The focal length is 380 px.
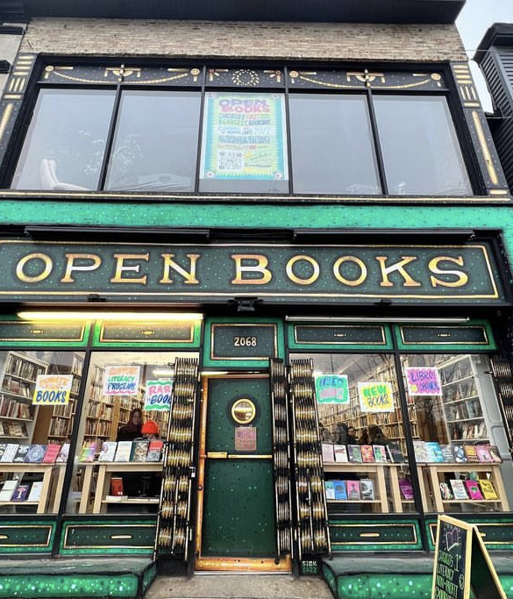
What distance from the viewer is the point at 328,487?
5897 millimetres

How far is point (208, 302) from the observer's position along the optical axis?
248 inches

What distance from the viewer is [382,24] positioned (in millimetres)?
9424

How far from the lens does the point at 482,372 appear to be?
6.56m

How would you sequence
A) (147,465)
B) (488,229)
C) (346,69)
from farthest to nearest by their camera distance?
(346,69)
(488,229)
(147,465)

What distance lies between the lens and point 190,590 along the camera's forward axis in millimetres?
4700

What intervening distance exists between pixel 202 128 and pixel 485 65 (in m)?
7.83

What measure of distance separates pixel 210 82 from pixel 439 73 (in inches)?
207

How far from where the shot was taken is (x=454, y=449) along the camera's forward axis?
619 cm

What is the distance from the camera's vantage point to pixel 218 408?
606 cm

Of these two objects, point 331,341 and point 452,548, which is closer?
point 452,548

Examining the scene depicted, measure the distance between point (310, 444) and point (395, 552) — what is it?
1.90 m

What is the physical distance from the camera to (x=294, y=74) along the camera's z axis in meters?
8.79

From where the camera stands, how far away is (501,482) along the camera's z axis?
236 inches

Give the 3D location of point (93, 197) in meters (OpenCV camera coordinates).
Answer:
(-3.00, -1.85, 6.96)

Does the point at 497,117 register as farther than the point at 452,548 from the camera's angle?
Yes

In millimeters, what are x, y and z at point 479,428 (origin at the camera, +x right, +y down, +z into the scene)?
(3622, 2115, 6347)

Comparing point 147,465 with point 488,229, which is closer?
point 147,465

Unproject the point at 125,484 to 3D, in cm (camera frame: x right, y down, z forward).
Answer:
(-200, 281, 570)

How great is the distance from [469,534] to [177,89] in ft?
30.4

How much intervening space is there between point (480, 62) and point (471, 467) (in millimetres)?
10222

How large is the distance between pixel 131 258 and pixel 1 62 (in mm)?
5611

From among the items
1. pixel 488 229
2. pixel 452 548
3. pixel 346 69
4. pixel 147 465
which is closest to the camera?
pixel 452 548
